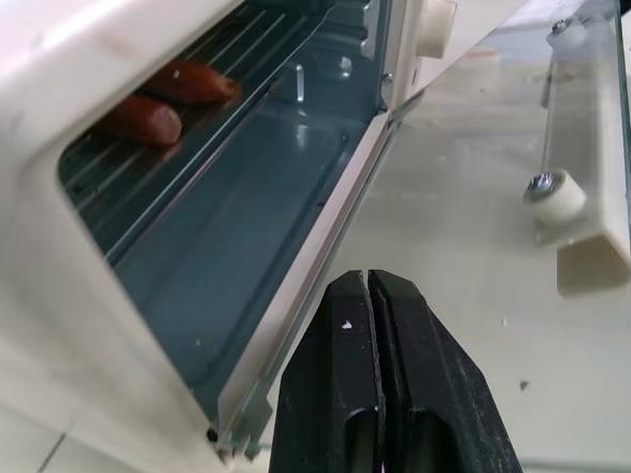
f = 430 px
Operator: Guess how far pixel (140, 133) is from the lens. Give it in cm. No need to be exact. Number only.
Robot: 17
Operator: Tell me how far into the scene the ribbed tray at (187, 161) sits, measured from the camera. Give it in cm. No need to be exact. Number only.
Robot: 18
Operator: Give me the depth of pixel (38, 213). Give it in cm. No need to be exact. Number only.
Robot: 6
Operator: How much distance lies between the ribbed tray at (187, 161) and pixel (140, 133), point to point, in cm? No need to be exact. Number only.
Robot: 2
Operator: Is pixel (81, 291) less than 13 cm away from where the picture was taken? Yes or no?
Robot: Yes.
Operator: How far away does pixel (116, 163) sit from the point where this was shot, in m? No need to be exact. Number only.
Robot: 0.18
